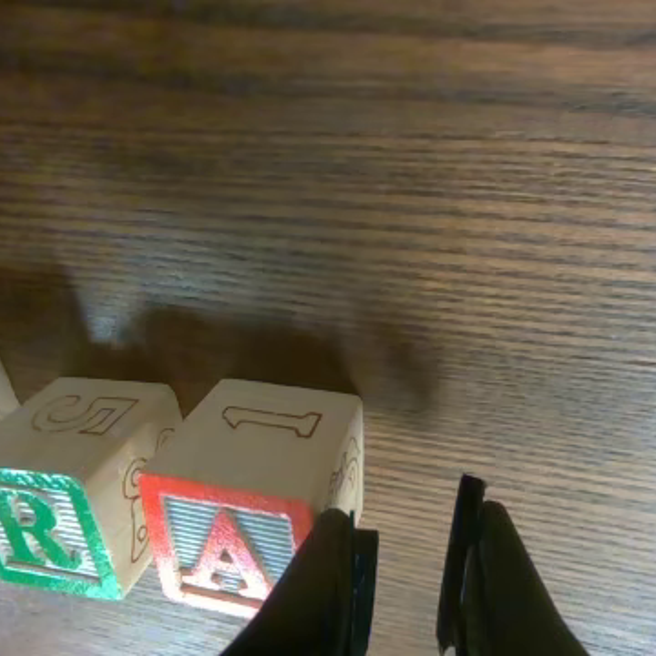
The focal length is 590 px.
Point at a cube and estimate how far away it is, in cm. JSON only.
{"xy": [44, 476], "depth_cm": 10.1}
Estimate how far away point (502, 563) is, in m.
0.07
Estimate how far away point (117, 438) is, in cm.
10.9
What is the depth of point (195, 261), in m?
0.11
